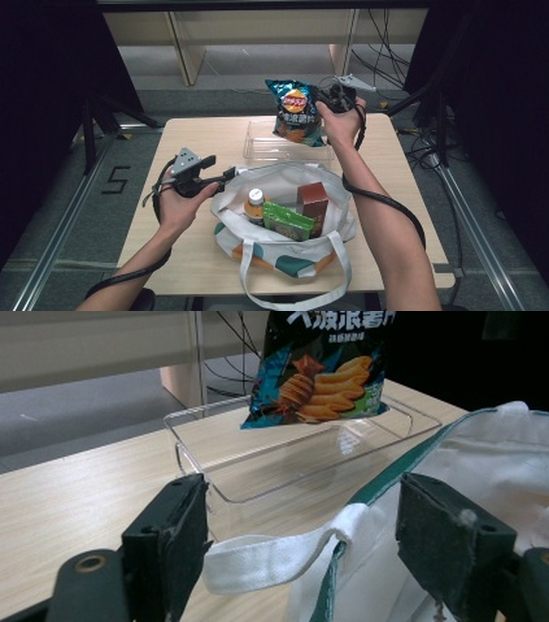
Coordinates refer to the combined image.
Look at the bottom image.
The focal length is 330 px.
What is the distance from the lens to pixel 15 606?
24.2cm

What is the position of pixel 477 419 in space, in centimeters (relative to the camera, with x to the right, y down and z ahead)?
(13.6, -3.1, 21.6)

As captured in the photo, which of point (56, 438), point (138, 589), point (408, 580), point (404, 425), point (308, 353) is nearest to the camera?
point (138, 589)

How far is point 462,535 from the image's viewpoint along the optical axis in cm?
7.1

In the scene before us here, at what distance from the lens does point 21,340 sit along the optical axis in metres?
1.145

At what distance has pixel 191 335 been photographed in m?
1.509

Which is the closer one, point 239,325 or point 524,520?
point 524,520

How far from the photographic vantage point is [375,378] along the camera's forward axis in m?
0.326

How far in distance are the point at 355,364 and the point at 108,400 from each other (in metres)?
1.890

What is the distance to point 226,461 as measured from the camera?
401mm

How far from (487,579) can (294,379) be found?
26.5 centimetres

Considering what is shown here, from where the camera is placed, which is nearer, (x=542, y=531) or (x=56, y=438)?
(x=542, y=531)

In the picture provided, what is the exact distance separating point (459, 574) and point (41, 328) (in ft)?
4.875

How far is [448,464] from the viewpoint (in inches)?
9.90

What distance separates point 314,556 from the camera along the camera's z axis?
14.8 centimetres

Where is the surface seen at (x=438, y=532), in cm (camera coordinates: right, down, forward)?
(4.0, 1.6, 7.9)

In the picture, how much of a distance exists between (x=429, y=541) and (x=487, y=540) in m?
0.018

